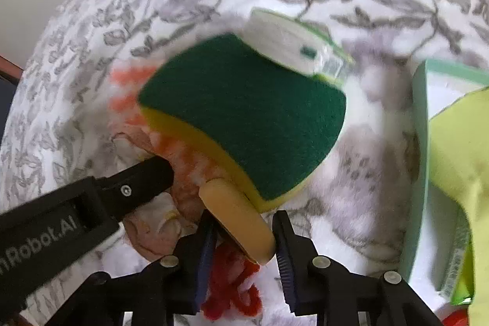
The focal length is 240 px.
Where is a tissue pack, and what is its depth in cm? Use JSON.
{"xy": [288, 41], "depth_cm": 10.1}
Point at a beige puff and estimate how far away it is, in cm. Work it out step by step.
Pixel: (237, 214)
Edge pixels: (207, 181), (272, 257)
Apparent span = √((272 - 207)² + (257 - 181)²) = 100 px
Real span ≈ 4.4 cm
Depth = focal length × real span / apparent span = 240 × 4.4 / 100 = 10.6 cm
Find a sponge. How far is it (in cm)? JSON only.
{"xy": [245, 113], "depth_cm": 10.7}
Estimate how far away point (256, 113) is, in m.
0.11
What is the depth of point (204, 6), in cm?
20.5
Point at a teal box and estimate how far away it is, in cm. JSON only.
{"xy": [424, 164], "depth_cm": 9.7}
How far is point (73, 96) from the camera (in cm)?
24.9
